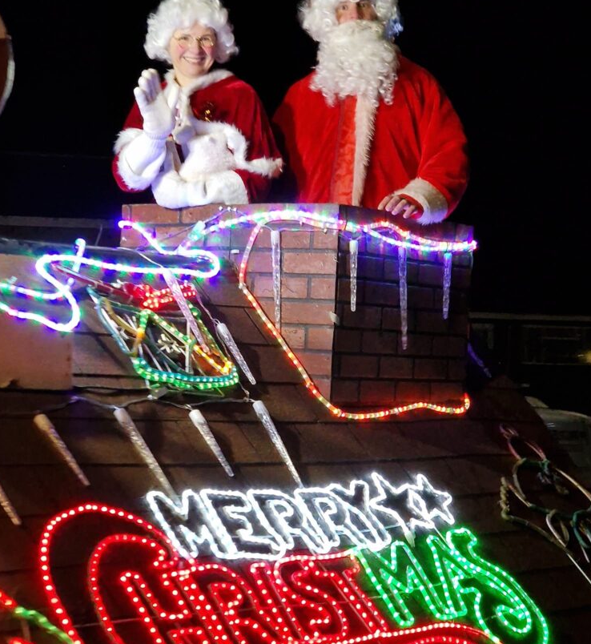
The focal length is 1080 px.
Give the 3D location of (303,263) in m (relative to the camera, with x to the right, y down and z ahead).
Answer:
(0.03, -0.23, 4.25)

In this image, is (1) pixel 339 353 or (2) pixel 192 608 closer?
(2) pixel 192 608

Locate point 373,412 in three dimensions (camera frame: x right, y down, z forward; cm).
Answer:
(31, 36, 426)

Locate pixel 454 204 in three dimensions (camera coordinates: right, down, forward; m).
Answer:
(0.68, -0.50, 4.66)

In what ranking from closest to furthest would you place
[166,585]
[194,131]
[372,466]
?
1. [166,585]
2. [372,466]
3. [194,131]

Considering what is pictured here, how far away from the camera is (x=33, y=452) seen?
3.07 m

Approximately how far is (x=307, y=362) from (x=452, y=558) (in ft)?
3.07

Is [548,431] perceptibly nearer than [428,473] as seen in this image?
No

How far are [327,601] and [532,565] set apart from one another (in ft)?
3.55

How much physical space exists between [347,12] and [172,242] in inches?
56.3

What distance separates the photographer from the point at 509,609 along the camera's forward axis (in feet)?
12.3

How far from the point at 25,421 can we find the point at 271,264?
143cm

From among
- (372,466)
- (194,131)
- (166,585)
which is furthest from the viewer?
(194,131)

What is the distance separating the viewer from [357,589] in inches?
134

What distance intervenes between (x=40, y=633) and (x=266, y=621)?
2.35ft

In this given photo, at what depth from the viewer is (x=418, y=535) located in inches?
149

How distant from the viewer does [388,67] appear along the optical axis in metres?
4.84

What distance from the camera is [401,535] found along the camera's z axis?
3748 millimetres

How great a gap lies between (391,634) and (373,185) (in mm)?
2144

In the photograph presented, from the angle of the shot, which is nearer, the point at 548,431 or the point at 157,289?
the point at 157,289

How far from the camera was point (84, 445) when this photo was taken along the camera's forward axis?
3219 millimetres

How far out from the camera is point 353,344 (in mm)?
4262

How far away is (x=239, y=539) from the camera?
10.8ft
